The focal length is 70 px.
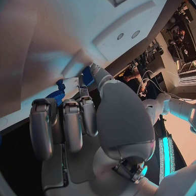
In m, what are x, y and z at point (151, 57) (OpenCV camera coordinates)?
(1.103, -0.653, 1.032)

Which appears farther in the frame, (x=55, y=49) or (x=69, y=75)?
(x=69, y=75)

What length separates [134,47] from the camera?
0.729ft

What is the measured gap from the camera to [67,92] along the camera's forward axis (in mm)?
211

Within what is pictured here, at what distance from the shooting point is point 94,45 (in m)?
0.091

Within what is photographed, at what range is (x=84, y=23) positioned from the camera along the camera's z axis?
5.0 centimetres

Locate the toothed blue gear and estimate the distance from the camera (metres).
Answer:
(56,94), 0.143 metres

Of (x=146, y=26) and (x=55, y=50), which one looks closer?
(x=55, y=50)

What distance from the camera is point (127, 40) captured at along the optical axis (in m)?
0.115

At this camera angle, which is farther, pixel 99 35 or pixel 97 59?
pixel 97 59

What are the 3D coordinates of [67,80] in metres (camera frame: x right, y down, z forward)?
(-0.069, -0.030, 0.140)

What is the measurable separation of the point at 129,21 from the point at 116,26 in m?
0.021

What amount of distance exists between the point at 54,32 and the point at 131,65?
1.609 metres

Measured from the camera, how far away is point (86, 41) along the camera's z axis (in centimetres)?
7.4

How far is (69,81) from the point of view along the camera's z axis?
0.150 metres

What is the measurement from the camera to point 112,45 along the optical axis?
10.7 centimetres

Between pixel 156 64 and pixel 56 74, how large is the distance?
162.7 cm

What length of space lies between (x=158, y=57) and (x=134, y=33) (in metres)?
1.548
